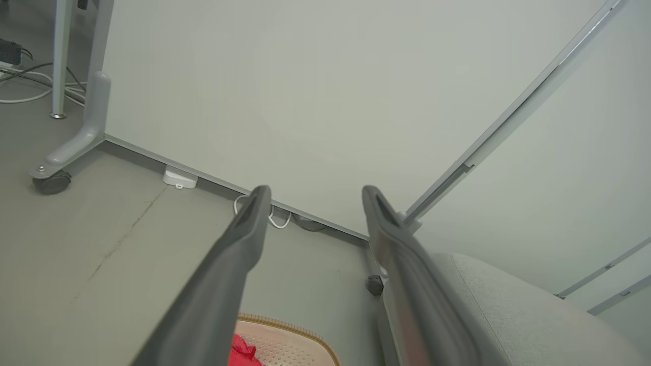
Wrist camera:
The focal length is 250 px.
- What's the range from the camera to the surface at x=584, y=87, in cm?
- 66.3 centimetres.
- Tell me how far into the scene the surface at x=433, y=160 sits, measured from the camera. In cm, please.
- 77.6 centimetres.
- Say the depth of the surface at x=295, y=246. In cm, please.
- 82.6 centimetres.
